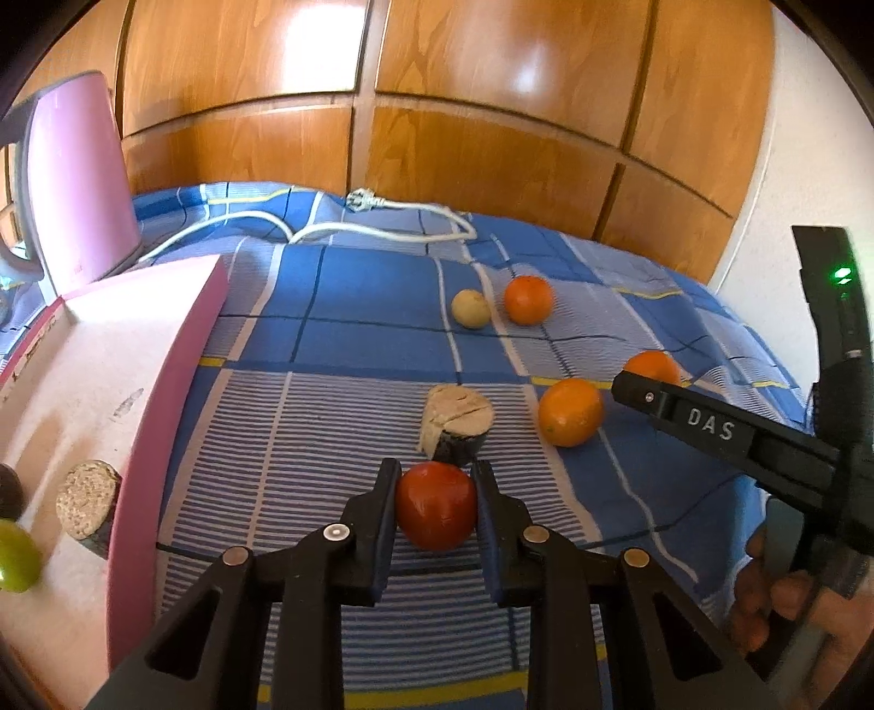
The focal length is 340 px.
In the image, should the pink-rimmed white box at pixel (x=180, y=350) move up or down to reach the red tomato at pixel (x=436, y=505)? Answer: down
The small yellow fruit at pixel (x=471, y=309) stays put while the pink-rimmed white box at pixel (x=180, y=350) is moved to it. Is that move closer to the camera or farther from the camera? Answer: farther
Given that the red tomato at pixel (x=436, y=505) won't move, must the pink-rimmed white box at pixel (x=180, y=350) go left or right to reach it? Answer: right
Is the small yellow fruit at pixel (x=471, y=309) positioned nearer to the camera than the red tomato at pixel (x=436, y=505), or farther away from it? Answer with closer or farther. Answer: farther
